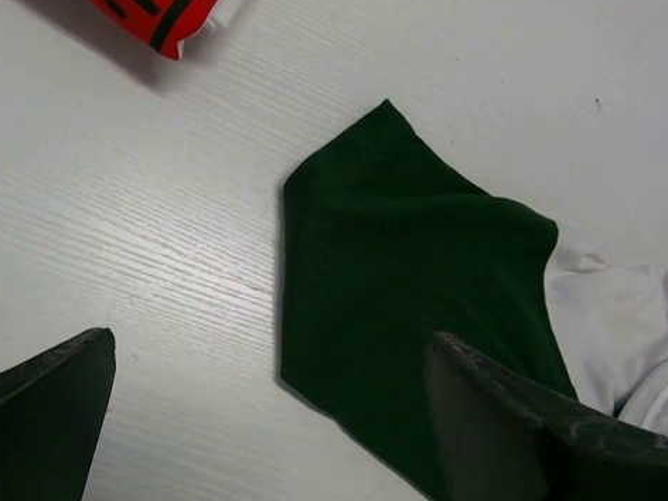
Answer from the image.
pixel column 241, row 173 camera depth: 31.5 centimetres
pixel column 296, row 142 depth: 33.2 centimetres
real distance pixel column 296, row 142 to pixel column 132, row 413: 17.8 centimetres
